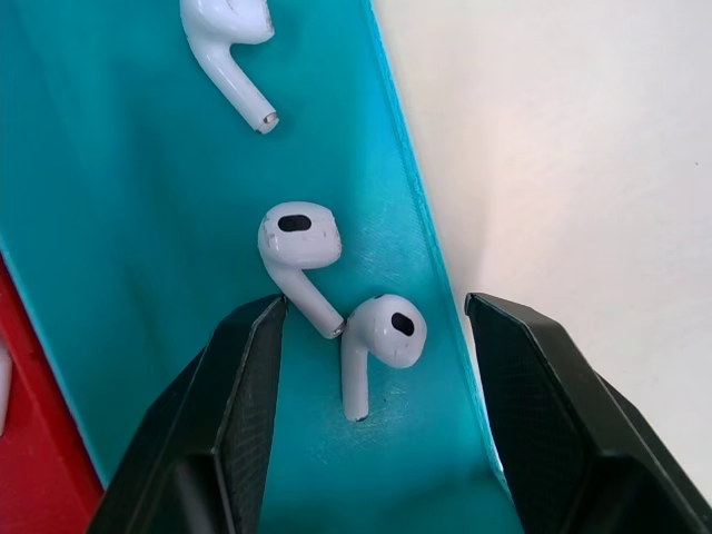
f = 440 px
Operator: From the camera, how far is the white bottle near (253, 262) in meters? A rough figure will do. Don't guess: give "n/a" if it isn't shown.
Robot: n/a
